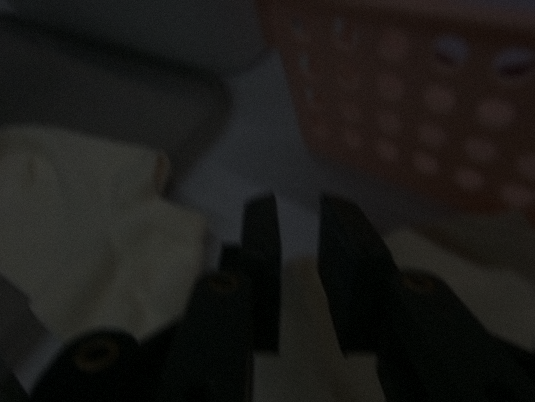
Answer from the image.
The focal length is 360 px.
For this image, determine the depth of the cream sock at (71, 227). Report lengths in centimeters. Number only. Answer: 16
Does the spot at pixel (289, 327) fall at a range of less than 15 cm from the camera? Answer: yes
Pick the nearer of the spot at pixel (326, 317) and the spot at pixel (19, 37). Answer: spot at pixel (326, 317)
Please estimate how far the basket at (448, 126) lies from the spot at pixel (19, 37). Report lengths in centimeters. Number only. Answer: 36
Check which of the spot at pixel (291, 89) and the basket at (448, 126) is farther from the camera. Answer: spot at pixel (291, 89)
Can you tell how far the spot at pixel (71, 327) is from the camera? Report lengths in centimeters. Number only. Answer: 14
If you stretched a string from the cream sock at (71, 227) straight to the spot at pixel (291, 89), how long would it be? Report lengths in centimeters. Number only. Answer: 12
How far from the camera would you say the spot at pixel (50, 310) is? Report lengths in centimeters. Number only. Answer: 14
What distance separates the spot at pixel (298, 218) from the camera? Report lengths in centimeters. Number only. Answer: 16
